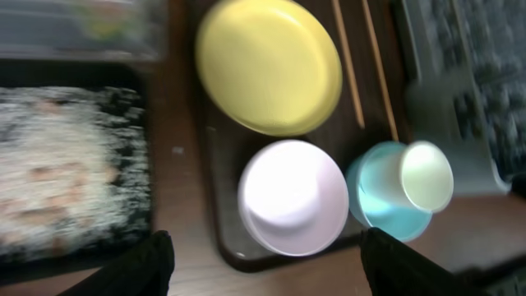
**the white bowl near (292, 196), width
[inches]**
That'd be about 4.8 in.

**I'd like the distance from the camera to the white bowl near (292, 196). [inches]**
Estimated at 12.4 in.

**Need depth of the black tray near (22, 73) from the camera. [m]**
The black tray near (22, 73) sits about 0.243 m away.

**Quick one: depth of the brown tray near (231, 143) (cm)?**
Looks like 31.8 cm.

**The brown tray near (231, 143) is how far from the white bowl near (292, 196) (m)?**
Straight line: 0.096 m.

